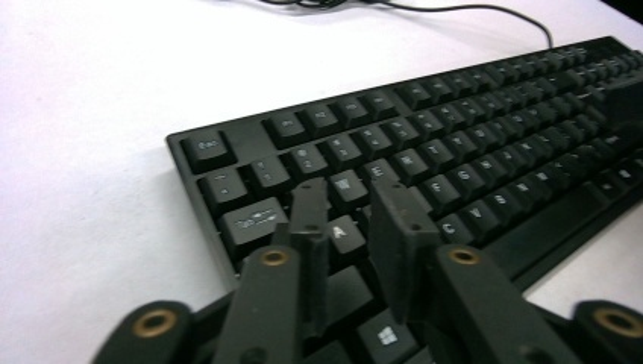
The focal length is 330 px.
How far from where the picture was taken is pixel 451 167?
0.560ft

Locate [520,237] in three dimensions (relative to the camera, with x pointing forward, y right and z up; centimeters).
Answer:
(15.1, 9.2, -2.5)

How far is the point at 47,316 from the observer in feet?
0.360

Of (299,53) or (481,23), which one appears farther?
(481,23)

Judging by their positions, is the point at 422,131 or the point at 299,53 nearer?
the point at 422,131

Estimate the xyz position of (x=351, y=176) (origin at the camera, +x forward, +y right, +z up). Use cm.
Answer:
(14.6, 1.3, 0.2)

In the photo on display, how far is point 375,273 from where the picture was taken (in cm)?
12.4

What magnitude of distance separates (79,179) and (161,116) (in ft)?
0.164

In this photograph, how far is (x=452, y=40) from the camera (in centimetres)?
29.4

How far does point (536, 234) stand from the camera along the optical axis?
0.154 meters

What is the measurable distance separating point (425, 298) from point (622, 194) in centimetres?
18.2

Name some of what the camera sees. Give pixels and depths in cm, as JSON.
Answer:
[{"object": "key", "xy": [343, 231], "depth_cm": 12.5}]

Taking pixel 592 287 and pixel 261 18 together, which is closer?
pixel 592 287

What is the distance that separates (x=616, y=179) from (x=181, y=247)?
238mm

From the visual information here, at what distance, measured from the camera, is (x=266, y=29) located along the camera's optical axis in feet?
0.789

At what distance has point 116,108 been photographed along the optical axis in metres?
0.168

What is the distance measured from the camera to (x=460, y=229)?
0.470 ft

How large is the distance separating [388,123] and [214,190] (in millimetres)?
94
